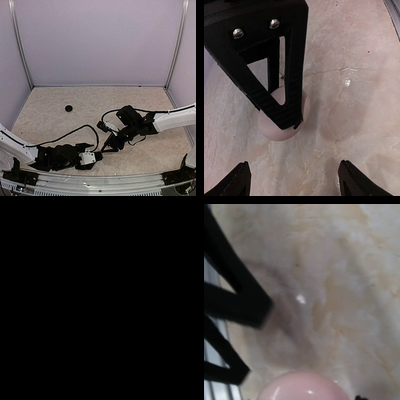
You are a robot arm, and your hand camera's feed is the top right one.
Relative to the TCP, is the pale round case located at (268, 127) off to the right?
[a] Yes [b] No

b

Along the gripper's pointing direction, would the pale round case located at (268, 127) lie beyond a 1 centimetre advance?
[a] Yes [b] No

a

